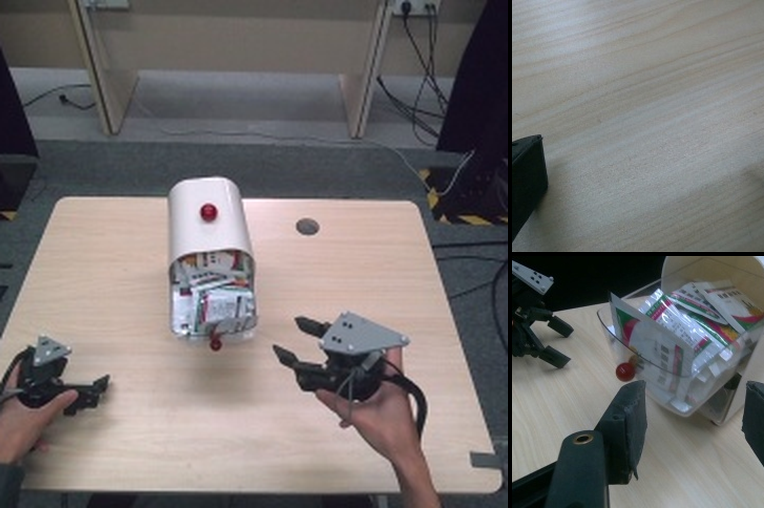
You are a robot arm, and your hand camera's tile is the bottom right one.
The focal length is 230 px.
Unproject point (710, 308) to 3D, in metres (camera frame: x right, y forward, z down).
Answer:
(0.070, 0.215, -0.072)

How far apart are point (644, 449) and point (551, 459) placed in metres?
0.104

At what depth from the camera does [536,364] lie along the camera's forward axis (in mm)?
393

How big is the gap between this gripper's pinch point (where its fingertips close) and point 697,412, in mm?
219

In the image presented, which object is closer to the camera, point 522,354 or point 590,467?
point 590,467

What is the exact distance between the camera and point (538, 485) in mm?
67

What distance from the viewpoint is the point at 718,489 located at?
23.8 cm

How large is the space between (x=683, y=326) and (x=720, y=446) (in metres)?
0.165

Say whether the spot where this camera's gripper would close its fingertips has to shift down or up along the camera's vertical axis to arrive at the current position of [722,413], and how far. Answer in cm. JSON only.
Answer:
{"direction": "down", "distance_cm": 3.1}

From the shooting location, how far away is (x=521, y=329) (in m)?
0.344

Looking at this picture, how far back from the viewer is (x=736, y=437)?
0.286 meters

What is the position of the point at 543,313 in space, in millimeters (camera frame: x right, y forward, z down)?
(-158, 414, -116)

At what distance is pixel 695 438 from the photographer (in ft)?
0.939

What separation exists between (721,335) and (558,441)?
0.725 ft

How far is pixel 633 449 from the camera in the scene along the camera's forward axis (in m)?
0.079

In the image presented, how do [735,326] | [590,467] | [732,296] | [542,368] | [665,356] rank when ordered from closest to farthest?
[590,467], [665,356], [735,326], [732,296], [542,368]

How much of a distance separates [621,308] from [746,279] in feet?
0.535

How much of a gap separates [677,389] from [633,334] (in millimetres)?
59

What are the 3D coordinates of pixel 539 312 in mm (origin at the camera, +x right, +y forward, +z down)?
(-160, 409, -116)

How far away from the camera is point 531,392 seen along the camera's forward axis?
0.349m

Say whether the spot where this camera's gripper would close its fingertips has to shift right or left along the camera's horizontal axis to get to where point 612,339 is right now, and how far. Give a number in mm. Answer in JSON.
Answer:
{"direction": "left", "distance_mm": 49}

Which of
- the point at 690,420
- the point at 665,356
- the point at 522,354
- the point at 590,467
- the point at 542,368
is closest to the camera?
the point at 590,467

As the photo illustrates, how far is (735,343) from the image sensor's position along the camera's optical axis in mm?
194

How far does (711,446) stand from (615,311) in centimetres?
19.9

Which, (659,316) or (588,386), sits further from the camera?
(588,386)

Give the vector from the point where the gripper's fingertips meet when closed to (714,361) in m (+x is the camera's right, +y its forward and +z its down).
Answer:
(0.040, 0.082, -0.024)

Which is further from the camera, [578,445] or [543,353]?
[543,353]
